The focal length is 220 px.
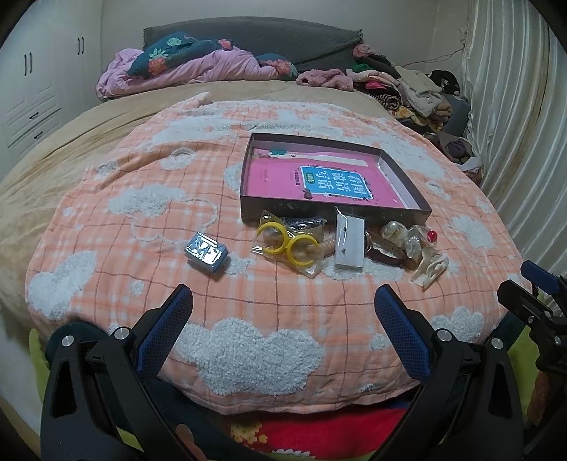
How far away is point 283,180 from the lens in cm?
36.7

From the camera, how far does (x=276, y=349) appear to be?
0.201 m

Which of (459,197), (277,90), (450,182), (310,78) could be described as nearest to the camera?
(459,197)

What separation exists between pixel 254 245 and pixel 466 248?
0.371 m

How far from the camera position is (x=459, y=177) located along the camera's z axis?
20.29 inches

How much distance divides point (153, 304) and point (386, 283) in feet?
0.910

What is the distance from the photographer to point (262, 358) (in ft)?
0.643

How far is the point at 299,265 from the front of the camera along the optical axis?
251mm

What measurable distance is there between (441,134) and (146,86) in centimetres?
222.9

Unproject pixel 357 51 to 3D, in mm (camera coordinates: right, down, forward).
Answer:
(701, -1665, 1489)

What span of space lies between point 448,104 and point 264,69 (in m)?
1.572

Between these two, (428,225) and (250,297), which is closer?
(250,297)

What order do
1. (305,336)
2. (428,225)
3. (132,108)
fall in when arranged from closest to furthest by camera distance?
(305,336) < (428,225) < (132,108)

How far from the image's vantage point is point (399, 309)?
0.085 m

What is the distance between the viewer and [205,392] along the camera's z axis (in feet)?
0.595

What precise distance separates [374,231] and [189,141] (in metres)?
0.392

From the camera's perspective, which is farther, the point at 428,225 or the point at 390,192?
the point at 390,192

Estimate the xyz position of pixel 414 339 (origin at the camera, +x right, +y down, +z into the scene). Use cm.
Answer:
(5.1, 4.2, 6.7)

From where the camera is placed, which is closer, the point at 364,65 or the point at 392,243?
the point at 392,243

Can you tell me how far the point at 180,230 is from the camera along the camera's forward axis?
10.61 inches

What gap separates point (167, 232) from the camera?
0.266 m

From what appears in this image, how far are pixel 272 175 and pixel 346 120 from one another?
1.728 ft

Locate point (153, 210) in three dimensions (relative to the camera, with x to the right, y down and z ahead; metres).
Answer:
(-0.191, -0.028, 0.286)
